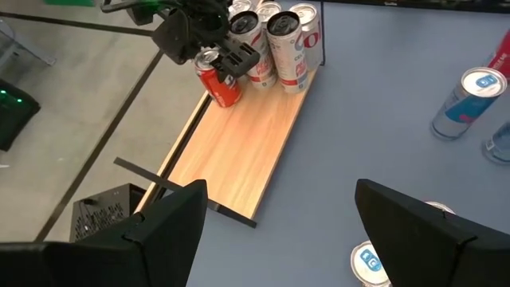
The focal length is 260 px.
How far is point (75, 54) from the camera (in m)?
2.395
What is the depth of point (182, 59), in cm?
35.9
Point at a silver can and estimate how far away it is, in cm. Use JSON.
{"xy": [311, 34], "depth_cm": 47.5}
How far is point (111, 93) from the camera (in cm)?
203.0
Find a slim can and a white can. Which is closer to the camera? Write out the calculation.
Slim can: at (480, 87), depth ≈ 35.9 cm
White can: at (367, 267), depth ≈ 29.6 cm
Compare the depths: 29.6 < 35.9
Closer: white can
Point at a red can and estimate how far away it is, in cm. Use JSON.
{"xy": [224, 91], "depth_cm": 52.1}
